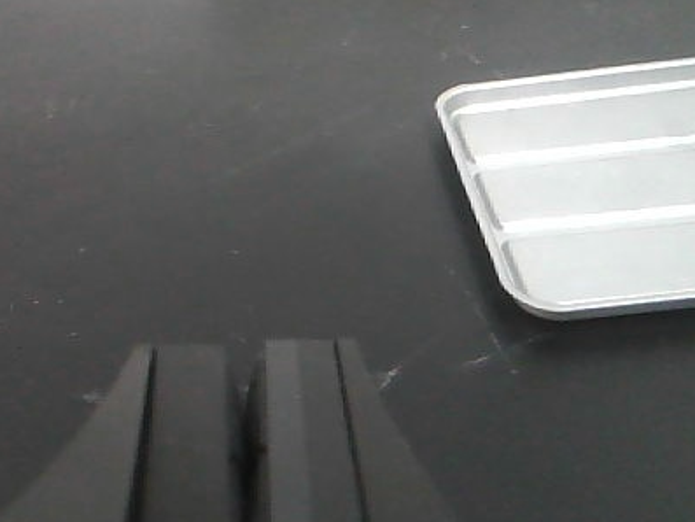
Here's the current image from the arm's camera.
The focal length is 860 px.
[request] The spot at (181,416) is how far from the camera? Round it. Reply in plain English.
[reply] The distance between the lens and the spot at (181,416) is 10 cm.
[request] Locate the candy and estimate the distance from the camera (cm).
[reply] I'd need a view that shows the candy, and this one doesn't.
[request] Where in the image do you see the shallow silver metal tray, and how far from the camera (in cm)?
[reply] (611,176), 36 cm
